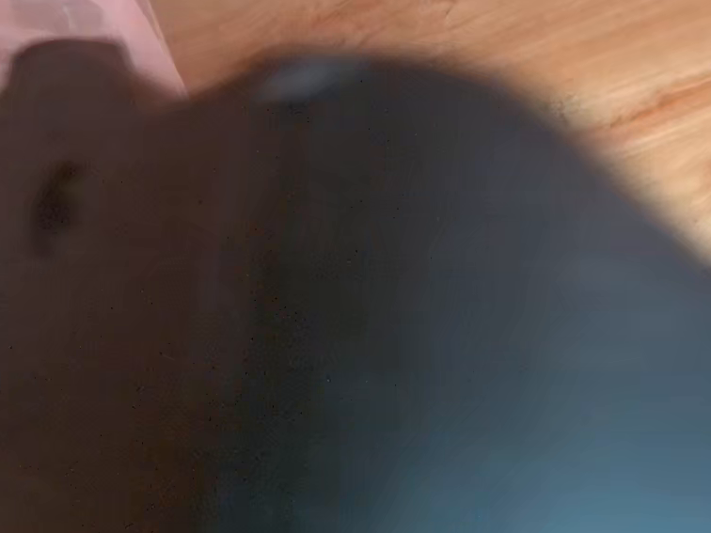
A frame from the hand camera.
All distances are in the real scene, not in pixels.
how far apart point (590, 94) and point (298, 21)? around 217 mm
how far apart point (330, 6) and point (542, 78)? around 157 mm
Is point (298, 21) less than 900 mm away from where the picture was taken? yes
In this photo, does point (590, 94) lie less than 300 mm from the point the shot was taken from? no
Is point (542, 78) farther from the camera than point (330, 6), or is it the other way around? point (542, 78)
